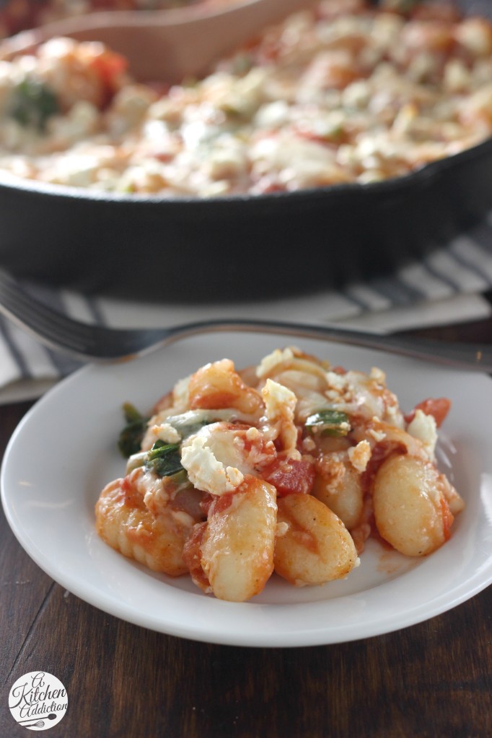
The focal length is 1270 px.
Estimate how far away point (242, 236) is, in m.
0.457
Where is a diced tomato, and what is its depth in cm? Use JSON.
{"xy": [290, 476], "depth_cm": 34.9}
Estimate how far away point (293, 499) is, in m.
0.348
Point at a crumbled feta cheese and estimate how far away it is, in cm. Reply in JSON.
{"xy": [208, 468], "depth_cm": 33.7}
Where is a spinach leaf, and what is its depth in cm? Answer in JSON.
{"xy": [131, 431], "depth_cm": 40.3}
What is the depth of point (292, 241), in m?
0.464
